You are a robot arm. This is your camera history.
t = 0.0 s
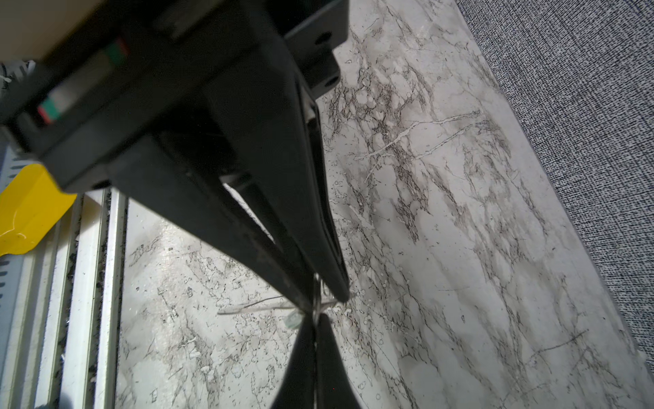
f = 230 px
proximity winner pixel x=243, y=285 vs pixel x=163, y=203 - pixel x=163, y=203
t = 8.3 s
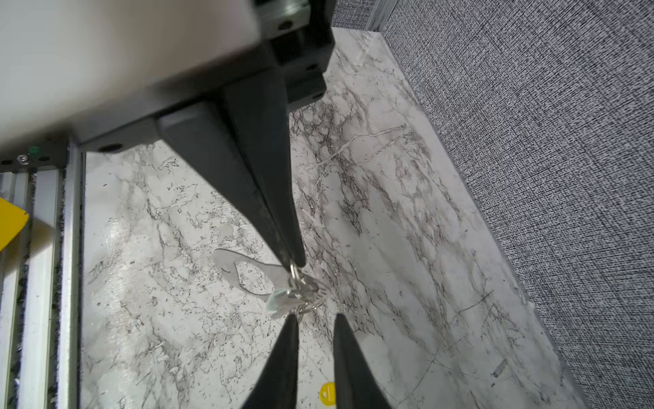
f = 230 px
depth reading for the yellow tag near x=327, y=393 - 30.2 centimeters
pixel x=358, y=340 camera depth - 34.0 centimeters
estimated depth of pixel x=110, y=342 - 26.1 centimeters
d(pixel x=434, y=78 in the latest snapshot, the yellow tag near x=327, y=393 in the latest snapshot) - 69.5 centimeters
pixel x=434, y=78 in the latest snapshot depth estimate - 61.7 centimeters
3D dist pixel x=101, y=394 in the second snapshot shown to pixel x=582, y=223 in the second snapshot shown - 74.5 centimeters
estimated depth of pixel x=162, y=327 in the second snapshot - 28.0 centimeters
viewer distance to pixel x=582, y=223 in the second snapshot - 41.3 centimeters
